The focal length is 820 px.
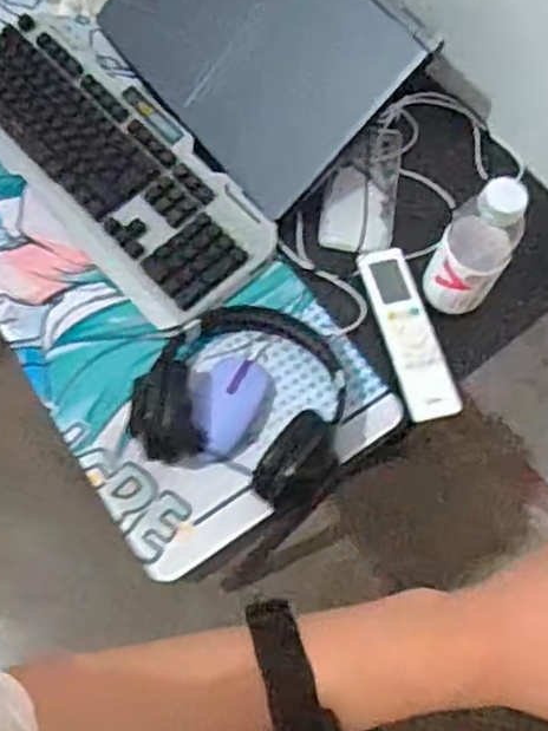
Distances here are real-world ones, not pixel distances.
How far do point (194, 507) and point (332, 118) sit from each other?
433mm

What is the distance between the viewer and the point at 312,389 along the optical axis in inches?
33.30

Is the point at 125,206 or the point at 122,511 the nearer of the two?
the point at 122,511

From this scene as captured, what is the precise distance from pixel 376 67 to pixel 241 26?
172 mm

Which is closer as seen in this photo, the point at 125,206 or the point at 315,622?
the point at 315,622

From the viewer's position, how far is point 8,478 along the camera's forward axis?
1638mm

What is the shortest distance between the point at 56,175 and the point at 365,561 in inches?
39.95

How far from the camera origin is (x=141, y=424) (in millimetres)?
788

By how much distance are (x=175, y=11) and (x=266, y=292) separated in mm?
360

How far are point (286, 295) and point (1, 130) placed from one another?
0.39 meters

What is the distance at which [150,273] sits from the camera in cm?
86.4

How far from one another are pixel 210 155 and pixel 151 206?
0.10m

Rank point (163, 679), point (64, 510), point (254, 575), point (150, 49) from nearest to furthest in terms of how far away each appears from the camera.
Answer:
point (163, 679) → point (150, 49) → point (254, 575) → point (64, 510)

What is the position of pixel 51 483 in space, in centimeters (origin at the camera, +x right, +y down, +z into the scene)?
(-44.7, 23.7, 162.9)

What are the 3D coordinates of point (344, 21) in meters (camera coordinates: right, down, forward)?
(0.074, -0.361, 0.846)

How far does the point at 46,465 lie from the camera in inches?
64.29

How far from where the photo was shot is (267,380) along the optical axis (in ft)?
2.73

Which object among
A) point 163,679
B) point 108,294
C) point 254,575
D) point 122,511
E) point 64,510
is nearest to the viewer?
point 163,679

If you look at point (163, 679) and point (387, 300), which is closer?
point (163, 679)

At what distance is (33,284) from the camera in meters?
0.87

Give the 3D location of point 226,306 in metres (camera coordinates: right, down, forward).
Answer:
(-0.050, -0.062, 0.845)

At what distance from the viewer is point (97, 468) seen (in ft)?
2.64

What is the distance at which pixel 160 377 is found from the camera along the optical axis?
806 millimetres
